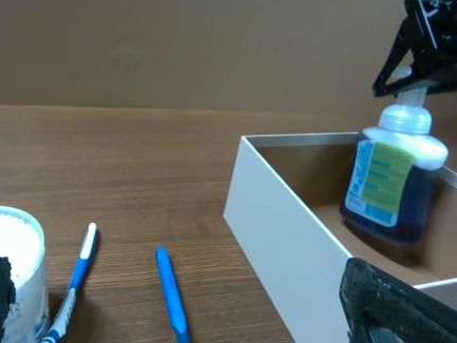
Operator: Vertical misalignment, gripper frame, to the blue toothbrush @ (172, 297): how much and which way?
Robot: Down by 0.150 m.
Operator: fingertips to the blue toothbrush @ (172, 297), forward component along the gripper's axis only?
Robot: ~0.124 m.
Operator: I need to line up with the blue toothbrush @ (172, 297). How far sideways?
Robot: Left by 0.005 m.
